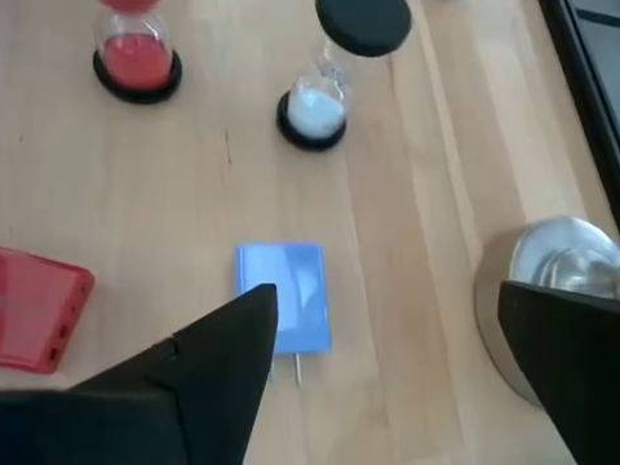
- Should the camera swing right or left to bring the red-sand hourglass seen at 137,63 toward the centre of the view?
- left
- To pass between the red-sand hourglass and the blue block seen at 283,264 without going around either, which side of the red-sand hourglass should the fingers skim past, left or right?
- right
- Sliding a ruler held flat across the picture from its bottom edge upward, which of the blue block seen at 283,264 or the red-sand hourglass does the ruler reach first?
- the blue block
